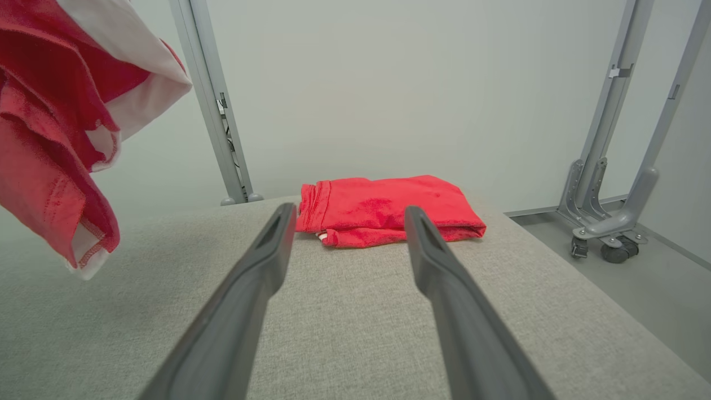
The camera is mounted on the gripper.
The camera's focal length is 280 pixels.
Check whether the camera can see an upright metal post. Answer yes or no.
Answer:
yes
From the camera's point of view, is the point at (365, 204) or the point at (562, 135) farther away?
Answer:
The point at (562, 135) sits farther back.
Which of the point at (62, 269) or the point at (614, 350) is the shorter distance from the camera?
Answer:
Closer: the point at (614, 350)
